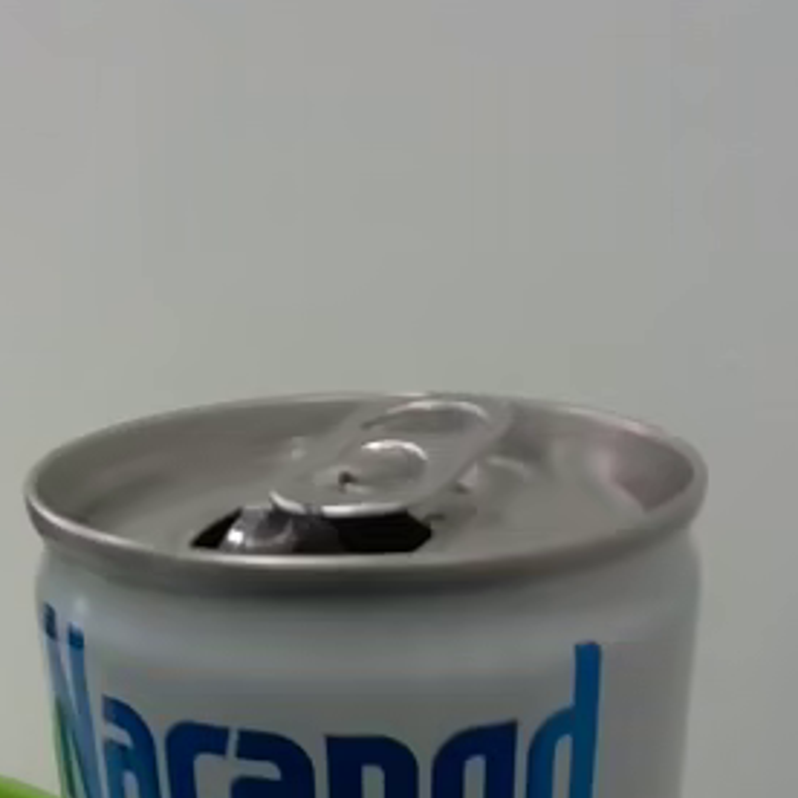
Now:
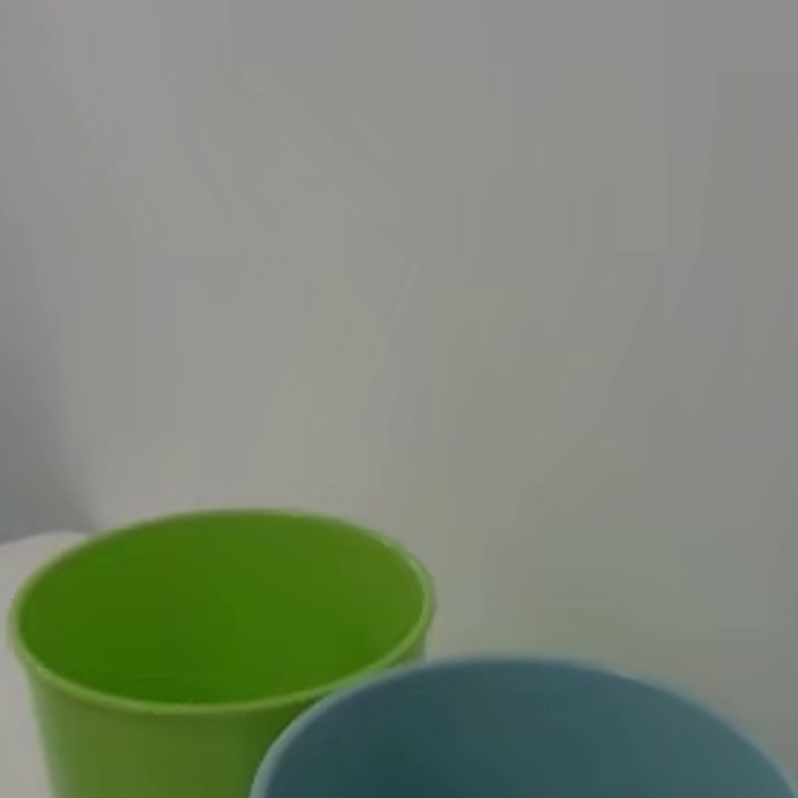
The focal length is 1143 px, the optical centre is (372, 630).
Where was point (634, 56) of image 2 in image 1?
[486, 88]
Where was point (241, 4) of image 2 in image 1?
out of view
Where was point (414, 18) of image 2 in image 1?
[147, 26]
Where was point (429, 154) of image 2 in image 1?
[170, 226]
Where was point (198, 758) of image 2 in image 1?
out of view
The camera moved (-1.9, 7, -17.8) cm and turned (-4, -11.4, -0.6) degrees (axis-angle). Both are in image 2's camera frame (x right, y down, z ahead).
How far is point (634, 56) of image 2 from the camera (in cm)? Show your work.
In image 1: (486, 88)
Lens distortion: too large to triangulate
Depth by eye ≈ 43.3 cm
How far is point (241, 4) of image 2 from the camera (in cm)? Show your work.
In image 1: out of view, so can't triangulate
Depth by eye ≈ 62.4 cm
